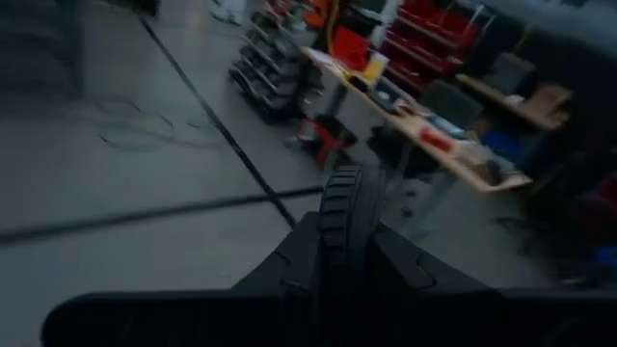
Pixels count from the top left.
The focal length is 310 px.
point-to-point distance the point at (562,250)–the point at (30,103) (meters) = 4.67
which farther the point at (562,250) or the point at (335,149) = point at (562,250)
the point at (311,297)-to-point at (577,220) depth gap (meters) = 3.11
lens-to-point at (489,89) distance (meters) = 3.93
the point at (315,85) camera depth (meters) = 3.14
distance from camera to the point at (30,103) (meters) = 2.00
